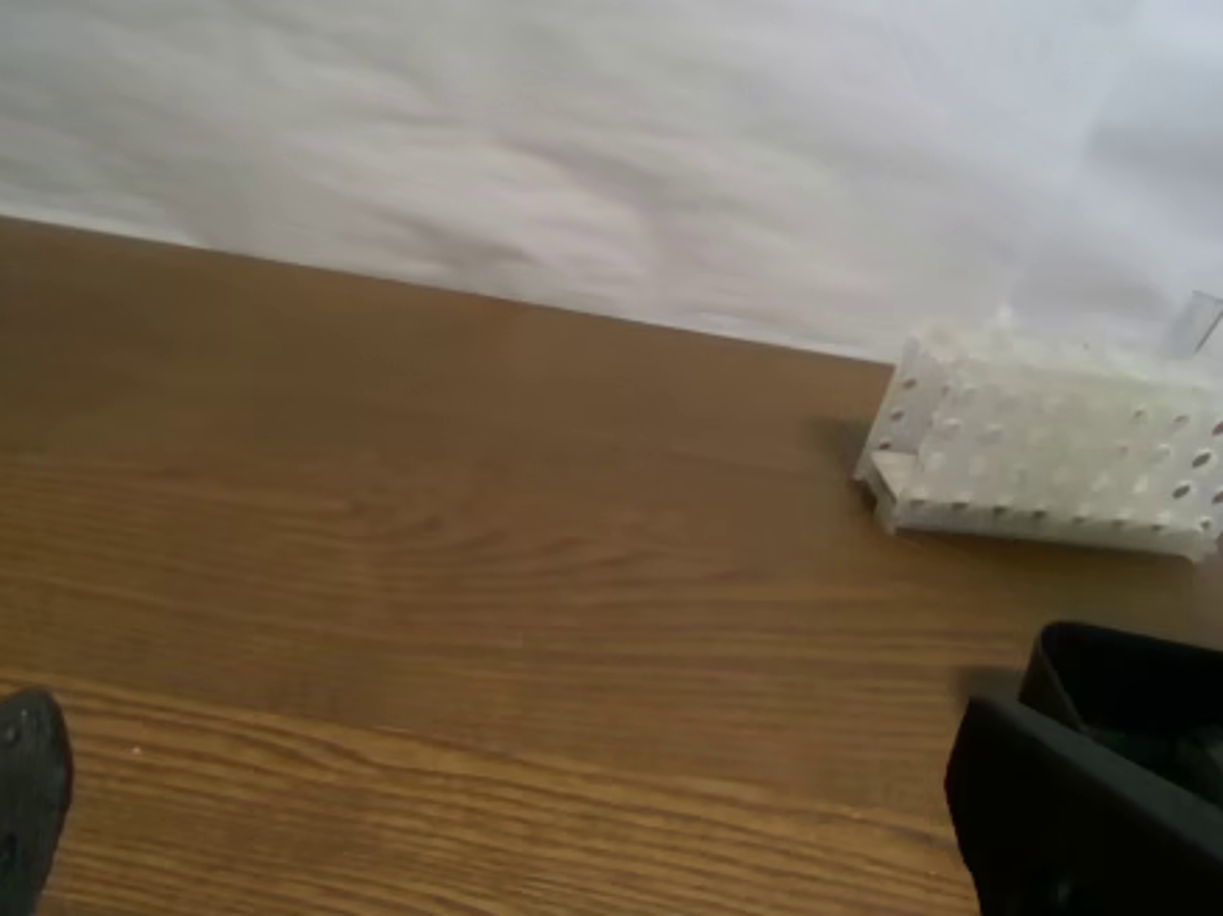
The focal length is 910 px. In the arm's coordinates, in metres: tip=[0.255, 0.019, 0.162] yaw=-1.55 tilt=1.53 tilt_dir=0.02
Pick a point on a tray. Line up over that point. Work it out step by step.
Tray: at (1221, 721)
Spot straight below the gripper: below the picture
Offset right in the picture ≈ 0.284 m
Offset up in the picture ≈ 0.191 m
Picture right, in the arm's axes = (cos(yaw), sin(yaw)) = (cos(-1.55), sin(-1.55)) = (0.021, -1.000)
Picture up, in the arm's axes = (-sin(yaw), cos(yaw)) = (1.000, 0.021)
Move = offset right * picture right + offset up * picture up = 0.284 * (0.021, -1.000) + 0.191 * (1.000, 0.021) = (0.197, -0.280) m
New position = tip + move = (0.255, 0.019) + (0.197, -0.280) = (0.452, -0.261) m
Distance to move = sqrt(0.197^2 + (-0.280)^2) = 0.342 m
Lined up to begin with (within 0.02 m)? 0.342 >= 0.02, so no
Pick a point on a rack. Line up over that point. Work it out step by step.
Rack: at (1068, 437)
Spot straight below the gripper: below the picture
Offset right in the picture ≈ 0.273 m
Offset up in the picture ≈ 0.330 m
Picture right, in the arm's axes = (cos(yaw), sin(yaw)) = (cos(-1.55), sin(-1.55)) = (0.021, -1.000)
Picture up, in the arm's axes = (-sin(yaw), cos(yaw)) = (1.000, 0.021)
Move = offset right * picture right + offset up * picture up = 0.273 * (0.021, -1.000) + 0.330 * (1.000, 0.021) = (0.336, -0.266) m
New position = tip + move = (0.255, 0.019) + (0.336, -0.266) = (0.591, -0.247) m
Distance to move = sqrt(0.336^2 + (-0.266)^2) = 0.429 m
Lined up to begin with (within 0.02 m)? 0.429 >= 0.02, so no
